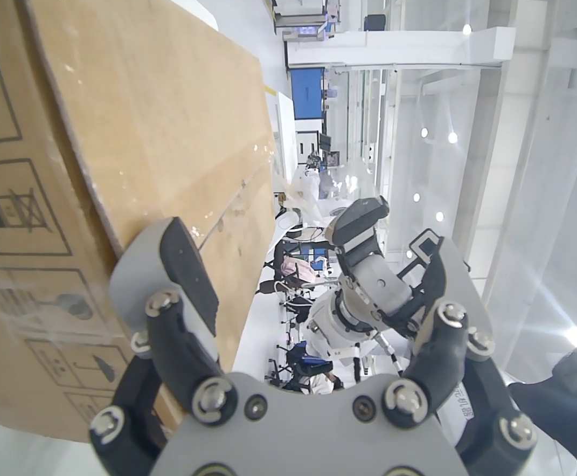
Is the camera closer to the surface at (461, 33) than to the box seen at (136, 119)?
No
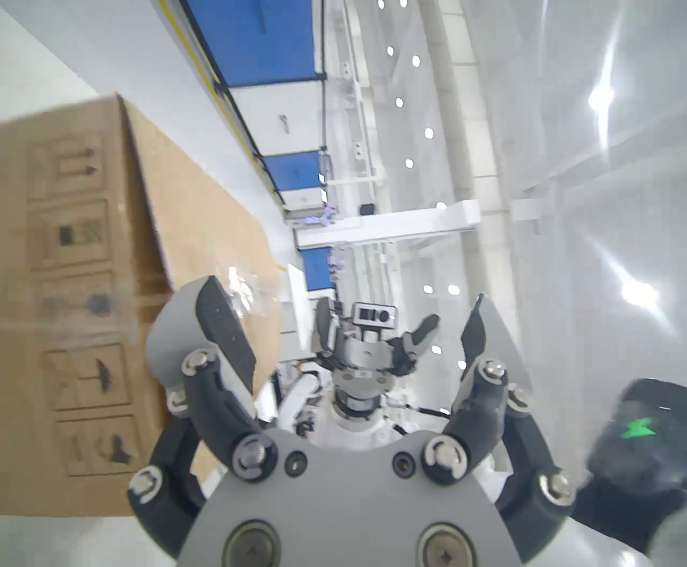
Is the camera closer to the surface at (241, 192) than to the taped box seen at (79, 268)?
No
